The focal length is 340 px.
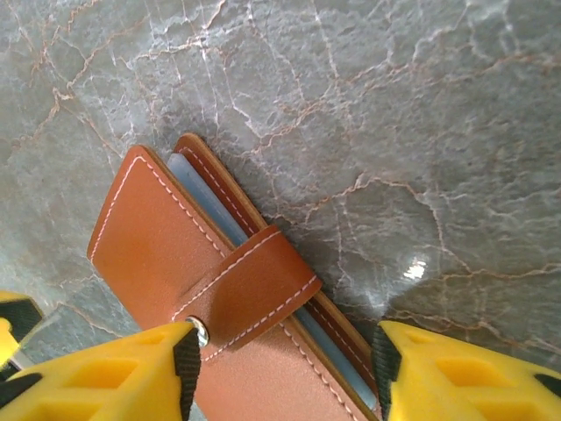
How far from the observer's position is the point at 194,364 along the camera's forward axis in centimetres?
8.9

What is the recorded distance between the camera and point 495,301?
0.076 metres

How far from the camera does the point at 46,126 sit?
156 mm

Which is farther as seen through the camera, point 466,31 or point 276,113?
point 276,113

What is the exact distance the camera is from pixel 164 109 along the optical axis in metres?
0.112

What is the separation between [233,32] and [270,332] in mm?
81

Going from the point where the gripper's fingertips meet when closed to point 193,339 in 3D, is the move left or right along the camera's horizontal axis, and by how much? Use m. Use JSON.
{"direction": "left", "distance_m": 0.024}

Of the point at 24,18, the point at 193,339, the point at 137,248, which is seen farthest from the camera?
the point at 24,18

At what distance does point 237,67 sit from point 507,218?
0.074 metres

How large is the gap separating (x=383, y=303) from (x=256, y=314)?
34 millimetres

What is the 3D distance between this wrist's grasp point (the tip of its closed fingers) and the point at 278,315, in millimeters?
9

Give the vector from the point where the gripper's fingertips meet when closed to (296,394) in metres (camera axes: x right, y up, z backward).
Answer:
(0.003, -0.017, -0.003)

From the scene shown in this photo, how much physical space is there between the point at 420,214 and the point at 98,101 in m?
0.121

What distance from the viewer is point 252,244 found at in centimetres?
9.0

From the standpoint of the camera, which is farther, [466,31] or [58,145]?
[58,145]

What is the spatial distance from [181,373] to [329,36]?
0.276 ft

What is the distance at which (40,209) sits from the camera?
0.620 ft

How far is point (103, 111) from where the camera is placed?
130mm

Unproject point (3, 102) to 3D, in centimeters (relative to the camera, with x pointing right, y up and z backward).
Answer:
(-14.1, 5.3, -17.1)

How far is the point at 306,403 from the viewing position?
9.5cm

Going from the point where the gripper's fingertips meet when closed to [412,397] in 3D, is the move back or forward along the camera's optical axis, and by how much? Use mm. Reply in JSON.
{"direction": "back", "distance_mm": 27}

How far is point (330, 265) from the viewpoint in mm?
97

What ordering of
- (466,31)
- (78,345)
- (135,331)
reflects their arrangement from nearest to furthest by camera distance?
(466,31) → (135,331) → (78,345)

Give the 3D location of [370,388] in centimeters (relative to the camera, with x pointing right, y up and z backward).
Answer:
(2.4, -5.0, -9.5)

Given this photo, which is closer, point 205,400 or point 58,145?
point 205,400

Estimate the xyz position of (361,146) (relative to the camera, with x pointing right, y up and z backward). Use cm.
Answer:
(1.8, 1.4, -8.1)
